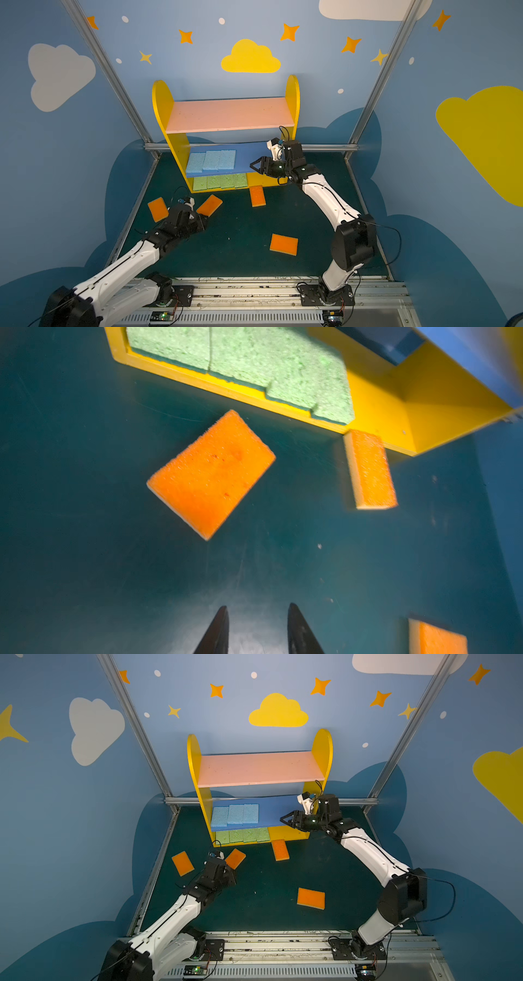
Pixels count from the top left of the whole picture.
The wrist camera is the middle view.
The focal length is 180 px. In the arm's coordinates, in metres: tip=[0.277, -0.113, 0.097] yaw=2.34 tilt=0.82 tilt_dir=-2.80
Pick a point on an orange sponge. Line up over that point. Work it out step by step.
Orange sponge: at (210, 474)
Spot straight below the gripper: (217, 589)
Error right in the picture ≈ -0.016 m
Error up in the picture ≈ 0.097 m
Picture right, in the arm's axes = (cos(yaw), sin(yaw)) = (cos(2.34), sin(2.34)) = (-0.696, 0.718)
Picture up, in the arm's axes = (-sin(yaw), cos(yaw)) = (-0.718, -0.696)
Move = error right × picture right + error up × picture up = -0.016 × (-0.696, 0.718) + 0.097 × (-0.718, -0.696) = (-0.059, -0.079) m
Target = tip + move = (0.277, -0.113) + (-0.059, -0.079) = (0.218, -0.192) m
Length of the move = √((-0.059)² + (-0.079)²) = 0.099 m
Lined up before moving (within 0.02 m)? 0.099 ≥ 0.02, so no
